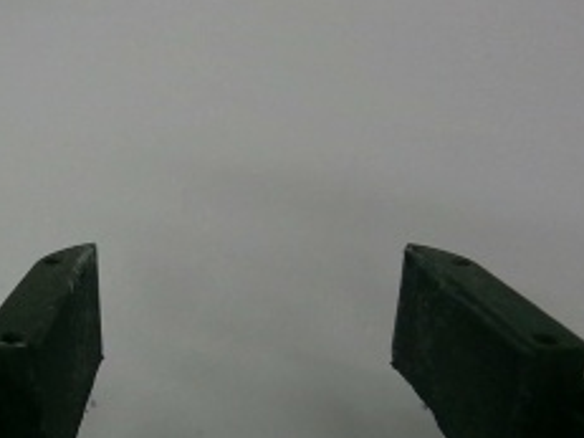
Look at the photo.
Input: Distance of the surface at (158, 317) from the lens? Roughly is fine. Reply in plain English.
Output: The surface at (158, 317) is at a depth of 13 cm.
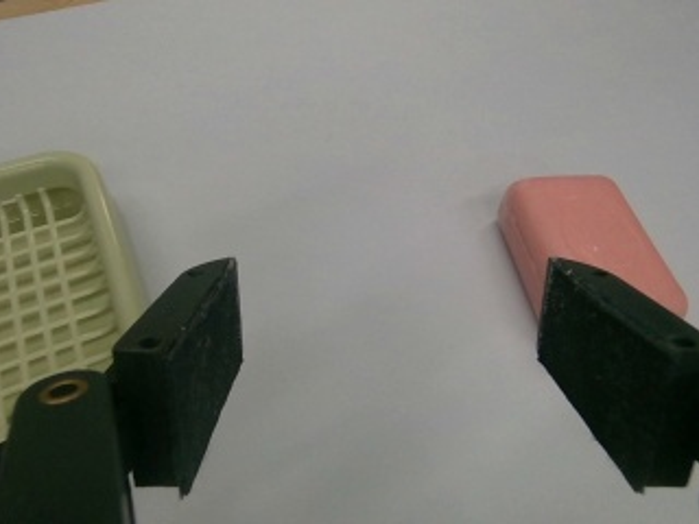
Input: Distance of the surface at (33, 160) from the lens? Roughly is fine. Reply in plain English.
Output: The surface at (33, 160) is at a depth of 20 cm.
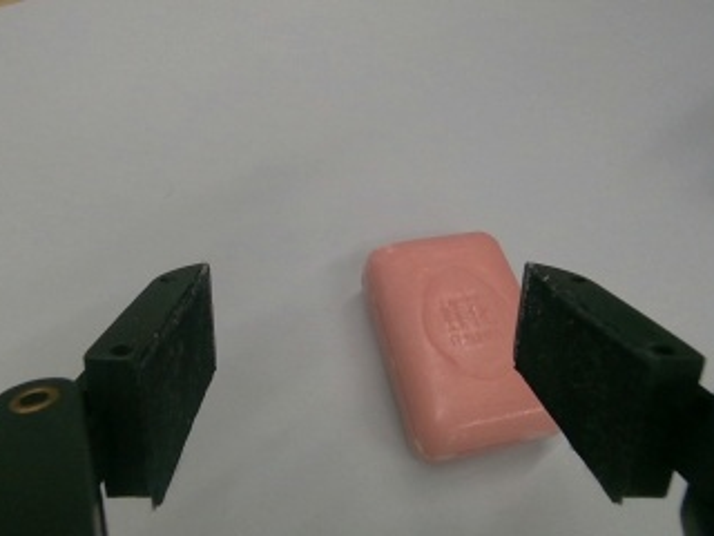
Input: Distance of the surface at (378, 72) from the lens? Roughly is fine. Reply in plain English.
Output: The surface at (378, 72) is at a depth of 29 cm.
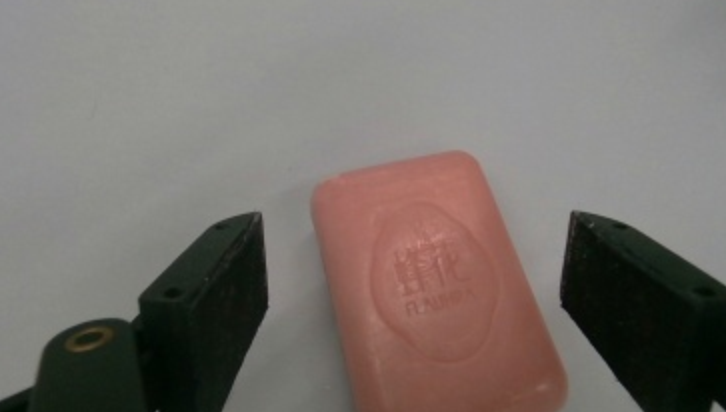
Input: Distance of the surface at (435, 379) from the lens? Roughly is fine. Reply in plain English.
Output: The surface at (435, 379) is at a depth of 10 cm.
